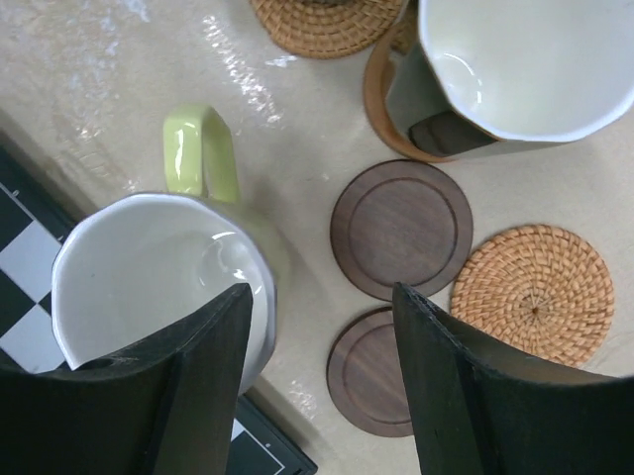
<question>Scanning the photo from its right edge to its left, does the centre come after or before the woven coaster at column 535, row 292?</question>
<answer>after</answer>
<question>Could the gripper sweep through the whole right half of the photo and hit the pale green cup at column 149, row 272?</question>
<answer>no</answer>
